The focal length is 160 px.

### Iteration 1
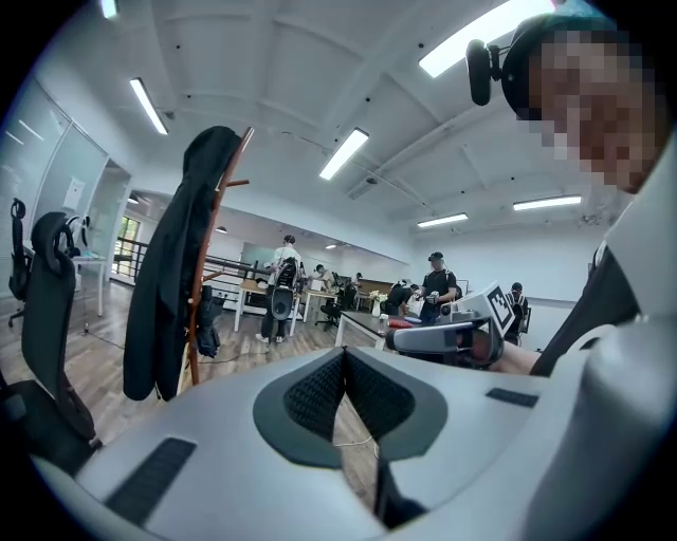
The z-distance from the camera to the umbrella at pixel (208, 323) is 49 cm.
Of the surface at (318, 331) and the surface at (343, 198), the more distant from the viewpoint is the surface at (343, 198).
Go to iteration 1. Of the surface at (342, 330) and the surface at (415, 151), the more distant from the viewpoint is the surface at (415, 151).

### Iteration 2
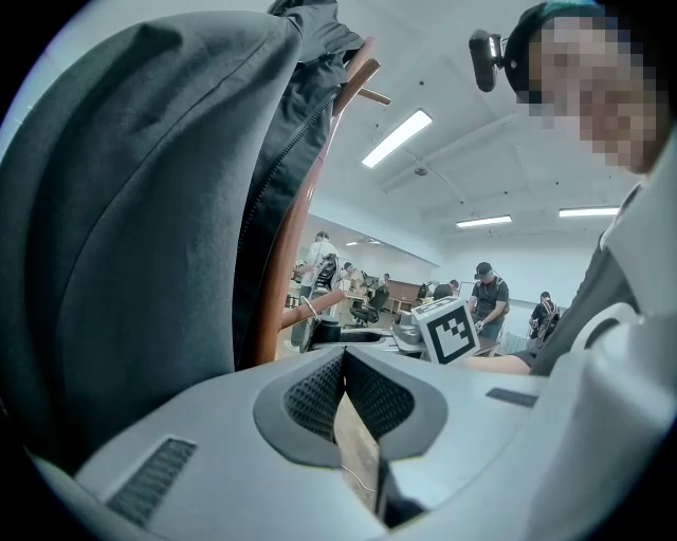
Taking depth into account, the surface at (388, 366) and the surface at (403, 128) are 224 cm apart.
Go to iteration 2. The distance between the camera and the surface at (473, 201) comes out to 295 cm.
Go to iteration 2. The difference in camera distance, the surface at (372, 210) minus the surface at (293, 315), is 346 cm.
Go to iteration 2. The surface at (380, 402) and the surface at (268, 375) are 6 cm apart.
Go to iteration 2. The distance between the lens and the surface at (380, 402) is 7 cm.
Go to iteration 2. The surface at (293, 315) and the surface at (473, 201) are 451 cm apart.
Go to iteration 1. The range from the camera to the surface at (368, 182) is 258 cm.
